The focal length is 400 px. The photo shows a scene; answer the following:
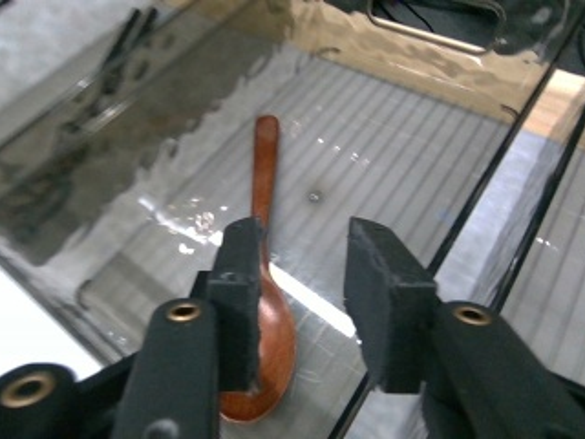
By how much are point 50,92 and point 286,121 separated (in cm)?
19.3

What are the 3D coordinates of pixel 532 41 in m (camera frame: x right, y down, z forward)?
(0.134, -0.100, 0.230)

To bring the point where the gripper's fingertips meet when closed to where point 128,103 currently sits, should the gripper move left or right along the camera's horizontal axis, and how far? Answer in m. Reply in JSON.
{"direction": "left", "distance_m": 0.078}

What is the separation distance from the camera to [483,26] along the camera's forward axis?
0.794 ft

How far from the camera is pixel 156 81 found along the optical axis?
19.0 centimetres

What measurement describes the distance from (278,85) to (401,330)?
24.6 centimetres

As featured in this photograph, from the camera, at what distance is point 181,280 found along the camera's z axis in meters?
0.209

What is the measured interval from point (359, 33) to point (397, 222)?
0.480 feet

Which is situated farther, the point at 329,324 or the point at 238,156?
the point at 238,156

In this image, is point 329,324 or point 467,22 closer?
point 329,324

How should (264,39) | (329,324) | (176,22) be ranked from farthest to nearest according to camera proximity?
(264,39)
(176,22)
(329,324)

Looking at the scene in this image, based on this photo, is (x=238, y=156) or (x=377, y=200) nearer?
(x=377, y=200)

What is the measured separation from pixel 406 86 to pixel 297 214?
0.425 feet

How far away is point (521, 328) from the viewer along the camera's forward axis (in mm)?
189

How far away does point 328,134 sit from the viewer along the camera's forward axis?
261 millimetres

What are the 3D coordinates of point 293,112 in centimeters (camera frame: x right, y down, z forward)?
(0.0, -7.4, 27.4)

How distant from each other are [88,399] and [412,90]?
0.902 feet

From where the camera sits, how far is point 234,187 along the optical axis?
0.241m

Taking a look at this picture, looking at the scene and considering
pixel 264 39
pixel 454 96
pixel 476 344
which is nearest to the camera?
pixel 476 344

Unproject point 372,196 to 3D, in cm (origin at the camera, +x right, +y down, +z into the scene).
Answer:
(4.5, -1.3, 23.4)

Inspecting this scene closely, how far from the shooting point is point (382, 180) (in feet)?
0.786

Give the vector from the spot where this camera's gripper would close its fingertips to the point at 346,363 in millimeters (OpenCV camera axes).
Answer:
(24, 60, 72)

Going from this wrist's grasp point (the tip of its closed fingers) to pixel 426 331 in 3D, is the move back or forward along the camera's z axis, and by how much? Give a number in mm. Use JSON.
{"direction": "back", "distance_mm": 41}

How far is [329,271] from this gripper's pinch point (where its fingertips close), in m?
0.101

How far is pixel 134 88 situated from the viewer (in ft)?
0.692

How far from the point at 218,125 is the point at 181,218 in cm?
6.4

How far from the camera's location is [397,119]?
26.5cm
